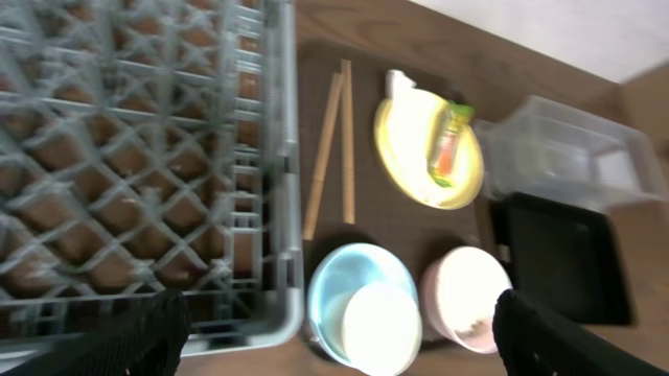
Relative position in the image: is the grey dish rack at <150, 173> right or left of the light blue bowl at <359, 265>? Left
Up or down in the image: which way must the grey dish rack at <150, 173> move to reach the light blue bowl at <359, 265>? Down
